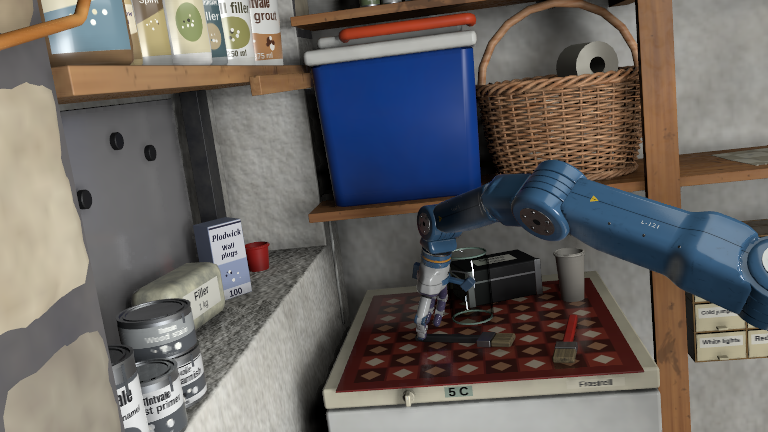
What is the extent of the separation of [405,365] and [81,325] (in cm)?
76.9

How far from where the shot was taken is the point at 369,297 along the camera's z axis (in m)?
1.860

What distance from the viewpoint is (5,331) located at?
60.9 cm

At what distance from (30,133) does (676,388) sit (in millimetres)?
1505

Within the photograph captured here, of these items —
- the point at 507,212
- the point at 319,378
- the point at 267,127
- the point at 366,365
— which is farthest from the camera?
the point at 267,127

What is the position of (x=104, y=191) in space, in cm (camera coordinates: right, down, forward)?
(-48.2, -4.2, 125.5)

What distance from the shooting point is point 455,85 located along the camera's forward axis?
1657mm

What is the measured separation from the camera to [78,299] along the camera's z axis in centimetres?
72.3

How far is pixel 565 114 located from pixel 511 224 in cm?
68.4

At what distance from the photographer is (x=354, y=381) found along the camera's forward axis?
1.345m

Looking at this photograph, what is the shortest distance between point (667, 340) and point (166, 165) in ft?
3.865

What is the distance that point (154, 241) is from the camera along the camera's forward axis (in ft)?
4.685

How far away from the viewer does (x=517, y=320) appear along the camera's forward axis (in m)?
1.555

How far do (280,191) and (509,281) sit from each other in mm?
635

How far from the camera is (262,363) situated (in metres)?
1.282

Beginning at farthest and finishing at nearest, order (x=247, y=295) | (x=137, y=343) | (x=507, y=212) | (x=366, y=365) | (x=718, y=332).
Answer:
1. (x=718, y=332)
2. (x=247, y=295)
3. (x=366, y=365)
4. (x=507, y=212)
5. (x=137, y=343)

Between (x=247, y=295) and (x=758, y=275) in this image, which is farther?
(x=247, y=295)

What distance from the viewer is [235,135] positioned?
6.157 feet

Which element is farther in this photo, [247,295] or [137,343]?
[247,295]

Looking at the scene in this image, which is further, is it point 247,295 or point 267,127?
point 267,127

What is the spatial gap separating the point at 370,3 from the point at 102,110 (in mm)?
716

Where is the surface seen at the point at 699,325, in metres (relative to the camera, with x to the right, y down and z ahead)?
(0.806, 0.280, 1.858)

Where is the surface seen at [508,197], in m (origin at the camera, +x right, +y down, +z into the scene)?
(0.194, -0.029, 1.133)
